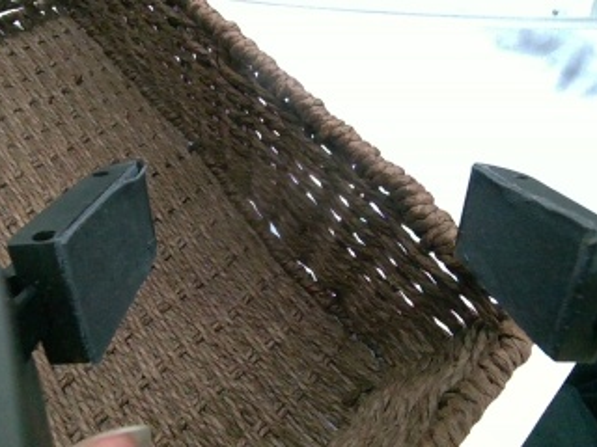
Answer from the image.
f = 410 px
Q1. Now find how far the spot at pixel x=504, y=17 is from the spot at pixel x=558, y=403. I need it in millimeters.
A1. 348 millimeters

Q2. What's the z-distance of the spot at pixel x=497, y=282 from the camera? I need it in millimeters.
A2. 94 millimeters

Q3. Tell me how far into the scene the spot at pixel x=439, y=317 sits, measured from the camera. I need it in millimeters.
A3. 154 millimeters

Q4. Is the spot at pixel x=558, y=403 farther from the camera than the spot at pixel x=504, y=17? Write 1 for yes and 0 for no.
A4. 0

